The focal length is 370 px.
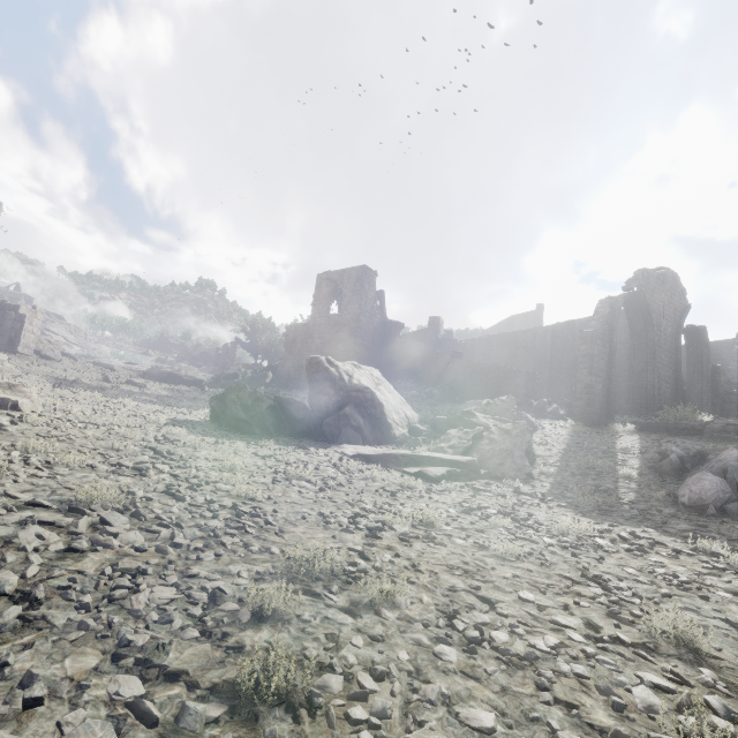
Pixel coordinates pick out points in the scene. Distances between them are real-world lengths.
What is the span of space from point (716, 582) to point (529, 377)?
52.3 ft

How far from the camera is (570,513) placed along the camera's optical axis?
6.41 meters

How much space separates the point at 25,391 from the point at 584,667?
35.4ft

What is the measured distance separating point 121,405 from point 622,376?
2750cm

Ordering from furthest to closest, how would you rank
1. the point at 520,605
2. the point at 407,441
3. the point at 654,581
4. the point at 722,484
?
the point at 407,441, the point at 722,484, the point at 654,581, the point at 520,605

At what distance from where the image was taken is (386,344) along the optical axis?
34.1m

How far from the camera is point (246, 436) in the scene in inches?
475

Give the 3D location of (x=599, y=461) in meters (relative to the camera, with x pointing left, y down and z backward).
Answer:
(-5.94, 2.40, -9.53)

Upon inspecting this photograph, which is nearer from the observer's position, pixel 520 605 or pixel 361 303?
pixel 520 605

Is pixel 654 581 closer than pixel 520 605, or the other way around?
pixel 520 605

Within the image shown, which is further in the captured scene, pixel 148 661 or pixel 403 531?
pixel 403 531

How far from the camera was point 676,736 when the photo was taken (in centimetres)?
171

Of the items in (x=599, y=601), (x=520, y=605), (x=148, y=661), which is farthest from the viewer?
(x=599, y=601)

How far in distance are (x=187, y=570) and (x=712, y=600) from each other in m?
4.46

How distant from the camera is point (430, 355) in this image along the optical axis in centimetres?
2670

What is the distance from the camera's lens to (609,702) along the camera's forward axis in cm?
187

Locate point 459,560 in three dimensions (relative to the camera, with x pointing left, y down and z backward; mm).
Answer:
(-899, 1906, -3664)

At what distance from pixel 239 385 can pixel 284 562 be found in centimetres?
1102

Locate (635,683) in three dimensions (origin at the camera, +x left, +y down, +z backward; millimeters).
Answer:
(-1482, 1745, -2049)

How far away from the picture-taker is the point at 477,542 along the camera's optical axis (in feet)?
14.1

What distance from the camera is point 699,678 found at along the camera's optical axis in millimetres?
2145

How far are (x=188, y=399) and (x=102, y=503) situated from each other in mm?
23370

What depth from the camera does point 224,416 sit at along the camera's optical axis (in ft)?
44.0
